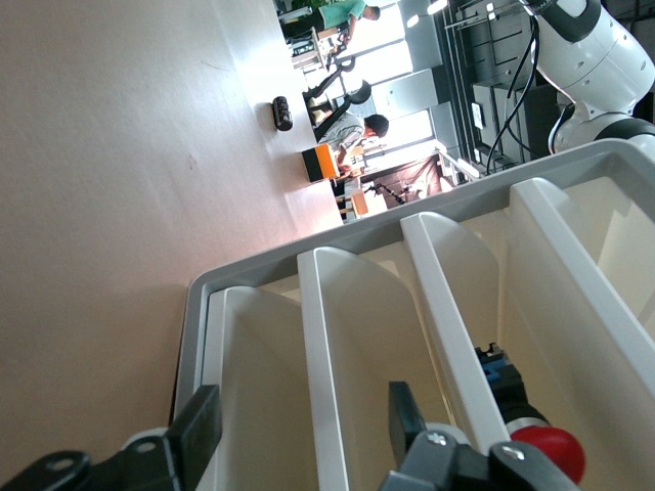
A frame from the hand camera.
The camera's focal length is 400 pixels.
The estimated depth of the spot at <229, 332> from the camera is 25.2 centimetres.
Looking through the camera, the spot at <264, 392> is about 27.5 centimetres away.
Seen from the camera, the spot at <129, 251> lies at a depth of 21.8 centimetres.
Subtracting the depth of the spot at <554, 234> from that of the spot at <315, 205> gives 73.1 centimetres.
